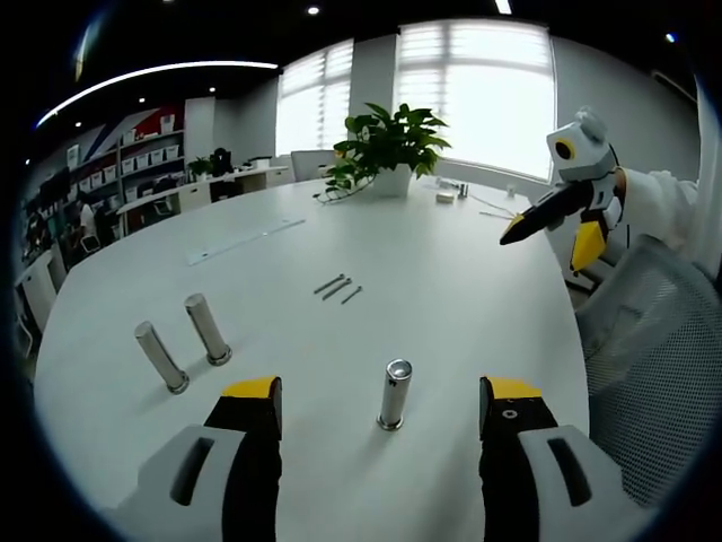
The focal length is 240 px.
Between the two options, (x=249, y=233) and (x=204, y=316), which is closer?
(x=204, y=316)

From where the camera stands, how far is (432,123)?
0.70 metres

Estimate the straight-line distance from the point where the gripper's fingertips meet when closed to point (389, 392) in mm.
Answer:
8

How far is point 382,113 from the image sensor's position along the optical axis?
71.4 centimetres

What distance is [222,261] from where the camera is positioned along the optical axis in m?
0.35

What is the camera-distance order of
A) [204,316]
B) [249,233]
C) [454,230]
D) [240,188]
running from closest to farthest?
1. [204,316]
2. [249,233]
3. [454,230]
4. [240,188]

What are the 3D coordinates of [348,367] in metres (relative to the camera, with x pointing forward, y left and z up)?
(0.190, 0.024, -0.077)

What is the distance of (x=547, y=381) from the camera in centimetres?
16.8

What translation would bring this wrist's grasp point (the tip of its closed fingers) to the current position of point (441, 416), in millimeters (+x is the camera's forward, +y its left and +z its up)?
(34, -45, -45)

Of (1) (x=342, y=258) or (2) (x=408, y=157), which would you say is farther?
(2) (x=408, y=157)

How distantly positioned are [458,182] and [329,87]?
8.231 feet

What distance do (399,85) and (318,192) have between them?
2.21 m

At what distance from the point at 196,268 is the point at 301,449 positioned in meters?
0.35

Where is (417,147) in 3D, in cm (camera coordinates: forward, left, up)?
(74.5, -14.6, 45.0)

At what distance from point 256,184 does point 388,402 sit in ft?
11.47

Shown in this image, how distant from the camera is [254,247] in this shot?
0.40 metres

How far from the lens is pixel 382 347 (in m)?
0.21

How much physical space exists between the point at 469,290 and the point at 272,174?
3.19 m

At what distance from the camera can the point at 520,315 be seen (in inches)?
10.16

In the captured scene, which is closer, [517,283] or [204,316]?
[204,316]

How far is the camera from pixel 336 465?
0.11 metres

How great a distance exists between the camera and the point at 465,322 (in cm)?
24.8

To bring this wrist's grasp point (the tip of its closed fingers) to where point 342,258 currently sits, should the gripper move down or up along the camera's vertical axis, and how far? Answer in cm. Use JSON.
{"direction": "up", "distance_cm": 8.6}

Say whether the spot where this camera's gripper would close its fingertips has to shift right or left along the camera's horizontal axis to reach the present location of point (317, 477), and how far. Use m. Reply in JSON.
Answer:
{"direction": "left", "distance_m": 0.040}

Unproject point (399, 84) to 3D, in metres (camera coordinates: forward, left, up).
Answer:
(2.057, -0.266, 2.170)

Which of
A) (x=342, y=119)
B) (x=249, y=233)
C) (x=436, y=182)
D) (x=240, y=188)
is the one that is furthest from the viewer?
(x=240, y=188)

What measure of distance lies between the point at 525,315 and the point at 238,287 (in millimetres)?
375
